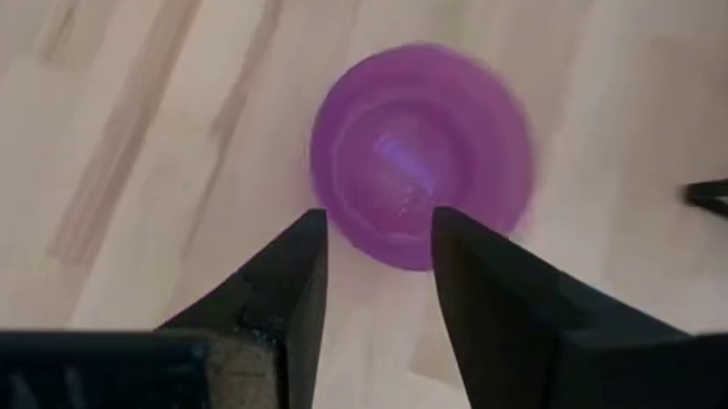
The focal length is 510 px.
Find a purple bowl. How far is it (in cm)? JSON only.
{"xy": [422, 137], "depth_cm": 30.7}
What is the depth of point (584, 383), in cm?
5.3
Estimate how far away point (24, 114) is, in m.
0.29
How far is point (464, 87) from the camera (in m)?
0.31
